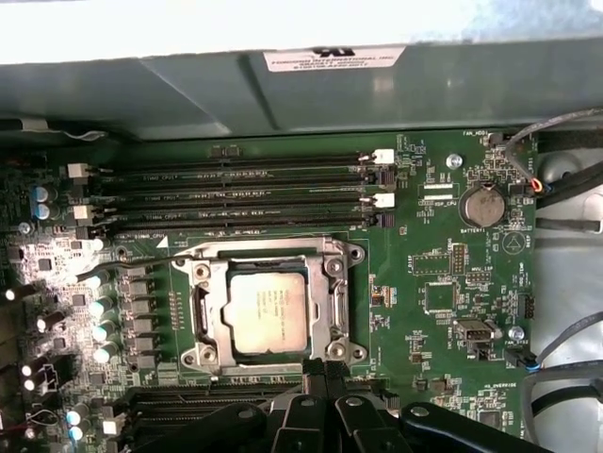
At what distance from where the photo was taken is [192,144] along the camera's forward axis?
0.19m

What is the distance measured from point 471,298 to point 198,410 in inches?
6.42

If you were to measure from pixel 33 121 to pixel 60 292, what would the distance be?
98 millimetres

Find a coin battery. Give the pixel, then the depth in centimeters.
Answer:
[483,203], 19.0 centimeters

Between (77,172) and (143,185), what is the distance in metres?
0.03

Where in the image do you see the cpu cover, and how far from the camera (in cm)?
(210,319), 19.6 cm

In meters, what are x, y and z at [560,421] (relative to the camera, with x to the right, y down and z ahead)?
(0.156, 0.115, 0.223)

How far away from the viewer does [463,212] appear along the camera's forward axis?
0.19 m

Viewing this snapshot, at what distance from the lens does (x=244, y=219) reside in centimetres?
19.6

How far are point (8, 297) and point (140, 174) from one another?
0.310 ft

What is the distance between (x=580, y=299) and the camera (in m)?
0.22

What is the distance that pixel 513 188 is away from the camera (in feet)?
0.64

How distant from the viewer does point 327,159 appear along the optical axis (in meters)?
0.19

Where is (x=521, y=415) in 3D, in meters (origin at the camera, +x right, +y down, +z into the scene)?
(0.126, 0.105, 0.210)

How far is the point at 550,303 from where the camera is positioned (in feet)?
0.71

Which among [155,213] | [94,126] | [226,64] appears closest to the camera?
[226,64]

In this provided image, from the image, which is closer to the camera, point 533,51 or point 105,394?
point 533,51

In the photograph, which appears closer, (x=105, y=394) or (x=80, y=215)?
(x=80, y=215)

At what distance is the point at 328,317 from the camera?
19.7cm

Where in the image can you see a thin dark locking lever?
(141, 262)
